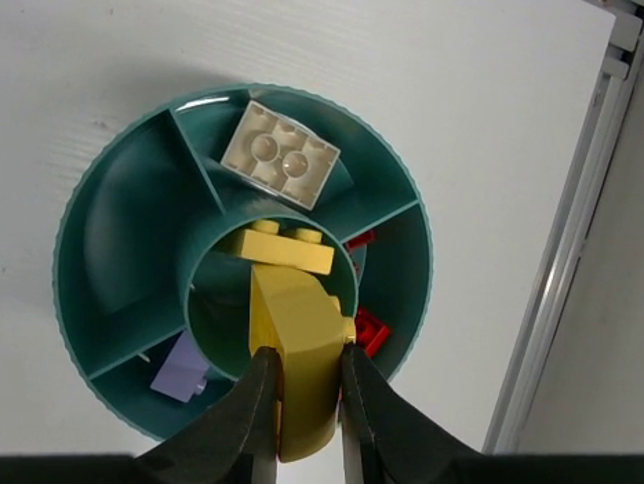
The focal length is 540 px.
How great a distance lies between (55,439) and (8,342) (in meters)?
0.061

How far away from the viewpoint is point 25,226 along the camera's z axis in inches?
10.45

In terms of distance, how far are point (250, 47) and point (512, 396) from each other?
29.5cm

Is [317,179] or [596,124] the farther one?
[596,124]

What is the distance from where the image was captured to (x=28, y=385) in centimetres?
27.9

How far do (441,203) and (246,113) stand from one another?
144 mm

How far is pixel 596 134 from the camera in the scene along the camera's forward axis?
36.4 centimetres

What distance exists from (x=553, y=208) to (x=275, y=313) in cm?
27.5

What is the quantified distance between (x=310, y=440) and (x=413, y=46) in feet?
0.804

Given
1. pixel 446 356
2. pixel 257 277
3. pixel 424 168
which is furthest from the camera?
pixel 446 356

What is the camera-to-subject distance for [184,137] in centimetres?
19.1

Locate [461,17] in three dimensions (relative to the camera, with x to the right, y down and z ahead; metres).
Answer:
(0.079, -0.128, 0.316)

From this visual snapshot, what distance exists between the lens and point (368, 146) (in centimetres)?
23.2

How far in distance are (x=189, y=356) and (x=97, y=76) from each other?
141 mm

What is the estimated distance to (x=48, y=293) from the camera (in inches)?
10.79

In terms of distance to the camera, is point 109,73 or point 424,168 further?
point 424,168

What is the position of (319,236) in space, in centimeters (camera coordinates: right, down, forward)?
(-0.1, -0.2, 19.4)

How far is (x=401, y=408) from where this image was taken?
95mm

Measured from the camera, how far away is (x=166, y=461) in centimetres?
7.0

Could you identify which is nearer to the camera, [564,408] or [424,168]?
[424,168]

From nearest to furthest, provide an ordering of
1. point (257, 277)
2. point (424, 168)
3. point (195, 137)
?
point (257, 277), point (195, 137), point (424, 168)

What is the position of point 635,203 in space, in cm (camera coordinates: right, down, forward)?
(22.2, -2.7, 38.6)

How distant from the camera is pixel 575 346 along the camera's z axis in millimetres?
397
